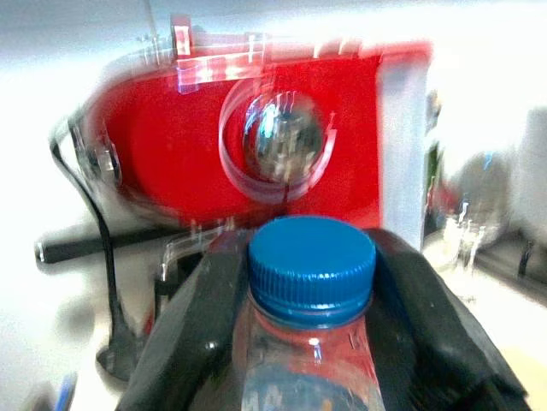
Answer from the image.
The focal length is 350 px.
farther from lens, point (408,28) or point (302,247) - Point (408,28)
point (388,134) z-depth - 23.3 cm
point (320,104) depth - 20.4 cm
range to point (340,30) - 43.0 cm
